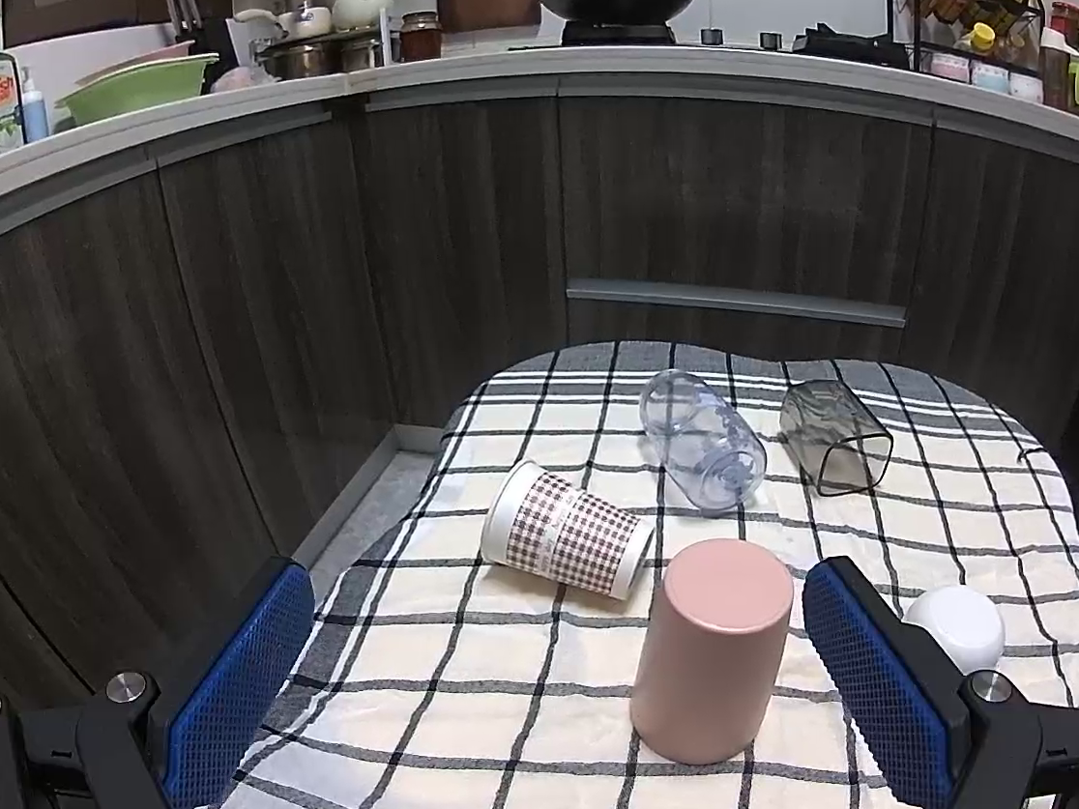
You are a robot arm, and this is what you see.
To be at the checked cloth near (449, 808), must the patterned paper cup near (551, 529) go farther from the camera or closer to it? -> closer
Horizontally in the photo, is the path from the checked cloth near (449, 808) to the pink cup near (712, 650) to the right or to the left? -> right
With an aperture of 3.5 cm, is the gripper too narrow for the patterned paper cup near (551, 529)? Answer yes or no. -> yes
If the robot picked up the pink cup near (712, 650) and carried it over to the checked cloth near (449, 808), would it move up or down in the image? -> down
What depth direction, closer to the camera or farther from it, takes the patterned paper cup near (551, 529) to the pink cup near (712, 650)? -> closer
Tell me whether the checked cloth near (449, 808) needs to go down or up in the image to reach the patterned paper cup near (551, 529). -> up
